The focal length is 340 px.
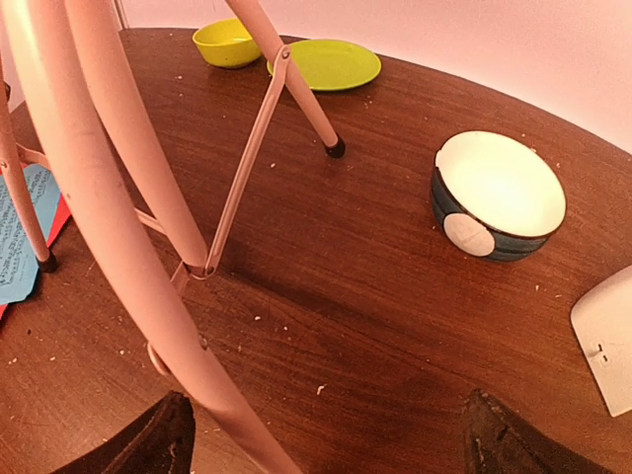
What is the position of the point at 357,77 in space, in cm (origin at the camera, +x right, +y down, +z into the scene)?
(4.7, -20.1, 39.6)

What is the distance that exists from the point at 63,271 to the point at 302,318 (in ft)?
0.744

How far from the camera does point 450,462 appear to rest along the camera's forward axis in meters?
0.172

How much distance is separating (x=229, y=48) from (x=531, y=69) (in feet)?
1.411

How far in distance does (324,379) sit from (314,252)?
0.324 feet

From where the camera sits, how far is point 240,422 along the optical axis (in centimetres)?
9.1

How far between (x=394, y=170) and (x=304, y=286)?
0.483ft

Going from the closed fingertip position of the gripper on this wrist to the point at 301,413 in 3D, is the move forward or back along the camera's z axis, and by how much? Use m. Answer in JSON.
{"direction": "forward", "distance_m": 0.102}

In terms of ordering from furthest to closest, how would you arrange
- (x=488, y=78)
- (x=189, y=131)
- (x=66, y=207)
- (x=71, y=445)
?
(x=488, y=78)
(x=189, y=131)
(x=66, y=207)
(x=71, y=445)

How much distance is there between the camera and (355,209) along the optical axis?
0.939 ft

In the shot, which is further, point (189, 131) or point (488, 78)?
point (488, 78)

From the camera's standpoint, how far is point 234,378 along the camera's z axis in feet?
0.673

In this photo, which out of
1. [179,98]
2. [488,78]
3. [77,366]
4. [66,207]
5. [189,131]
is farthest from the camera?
[488,78]

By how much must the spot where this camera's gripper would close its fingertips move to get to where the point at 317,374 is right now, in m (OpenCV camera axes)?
(-0.004, 0.038, 0.116)

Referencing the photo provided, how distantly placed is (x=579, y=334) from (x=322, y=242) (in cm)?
23.3

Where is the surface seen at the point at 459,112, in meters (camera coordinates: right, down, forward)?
(0.174, -0.154, 0.377)

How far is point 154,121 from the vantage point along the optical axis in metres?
0.362

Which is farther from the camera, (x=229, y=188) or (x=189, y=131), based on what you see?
(x=189, y=131)

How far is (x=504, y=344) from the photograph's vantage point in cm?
21.7

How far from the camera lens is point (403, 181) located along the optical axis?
0.306m

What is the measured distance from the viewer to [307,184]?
0.302 metres

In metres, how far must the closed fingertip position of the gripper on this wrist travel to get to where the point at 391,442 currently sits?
0.126

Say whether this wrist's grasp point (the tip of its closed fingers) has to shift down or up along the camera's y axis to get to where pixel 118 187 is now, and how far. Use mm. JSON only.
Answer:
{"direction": "up", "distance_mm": 64}

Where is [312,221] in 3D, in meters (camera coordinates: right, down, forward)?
(-0.007, -0.011, 0.279)

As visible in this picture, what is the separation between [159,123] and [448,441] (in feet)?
1.406

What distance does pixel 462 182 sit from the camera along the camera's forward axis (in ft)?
0.859

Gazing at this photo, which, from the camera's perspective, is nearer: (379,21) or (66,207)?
(66,207)
